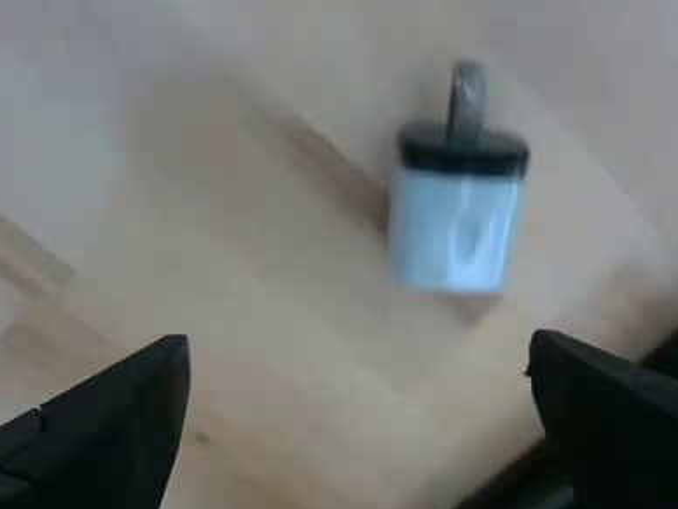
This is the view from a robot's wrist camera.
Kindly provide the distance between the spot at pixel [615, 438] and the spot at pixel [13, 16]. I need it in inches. 6.2 inches
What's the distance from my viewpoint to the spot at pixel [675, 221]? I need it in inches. 6.5 inches
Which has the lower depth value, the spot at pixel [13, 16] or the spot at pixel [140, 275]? the spot at pixel [13, 16]
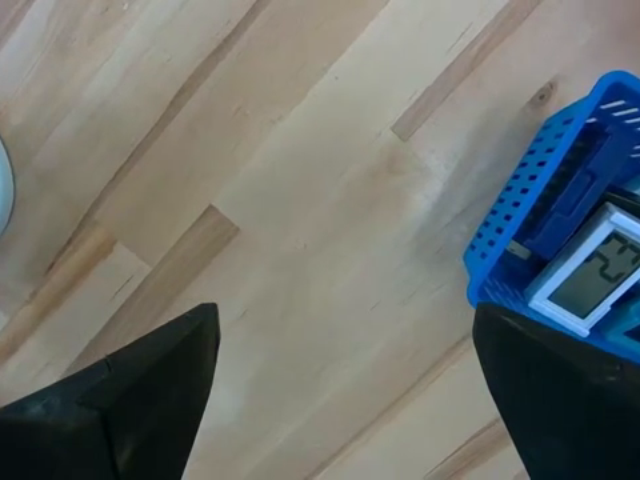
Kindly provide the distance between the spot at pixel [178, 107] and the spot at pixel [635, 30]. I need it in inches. 9.5 inches
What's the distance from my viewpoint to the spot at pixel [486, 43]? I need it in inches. 8.9 inches
